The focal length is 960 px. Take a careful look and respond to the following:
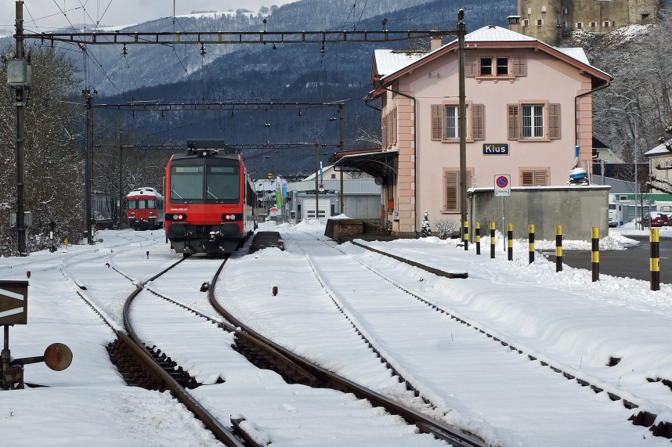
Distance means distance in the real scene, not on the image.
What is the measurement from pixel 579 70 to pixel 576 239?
647 inches

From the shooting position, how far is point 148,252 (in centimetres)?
3014

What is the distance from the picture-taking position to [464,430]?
260 inches

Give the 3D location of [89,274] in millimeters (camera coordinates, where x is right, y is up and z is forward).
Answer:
(-6201, -1279, 24482)

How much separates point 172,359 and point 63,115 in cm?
5077

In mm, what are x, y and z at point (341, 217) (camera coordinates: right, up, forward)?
(300, 364, 55290)

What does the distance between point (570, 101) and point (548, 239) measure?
15.3 metres

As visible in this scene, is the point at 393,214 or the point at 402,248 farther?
the point at 393,214

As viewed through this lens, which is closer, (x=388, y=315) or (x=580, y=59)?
(x=388, y=315)

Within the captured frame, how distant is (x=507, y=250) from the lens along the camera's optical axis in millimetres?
25622

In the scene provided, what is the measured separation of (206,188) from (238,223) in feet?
5.03

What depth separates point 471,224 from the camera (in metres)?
33.9

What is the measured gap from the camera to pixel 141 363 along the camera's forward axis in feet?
34.2

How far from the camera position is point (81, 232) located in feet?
179

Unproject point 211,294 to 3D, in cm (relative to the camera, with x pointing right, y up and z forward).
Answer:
(-225, -128, 1744)

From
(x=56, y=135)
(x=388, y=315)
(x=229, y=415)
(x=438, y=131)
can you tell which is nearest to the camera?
(x=229, y=415)

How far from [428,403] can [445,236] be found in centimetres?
3405

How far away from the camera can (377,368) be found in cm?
929

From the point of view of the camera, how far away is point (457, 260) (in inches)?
938

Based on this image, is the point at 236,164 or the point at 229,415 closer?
the point at 229,415

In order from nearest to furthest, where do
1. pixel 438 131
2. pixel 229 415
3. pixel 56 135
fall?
pixel 229 415
pixel 438 131
pixel 56 135

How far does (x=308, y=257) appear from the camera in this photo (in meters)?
30.0

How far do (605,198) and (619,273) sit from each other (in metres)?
10.6
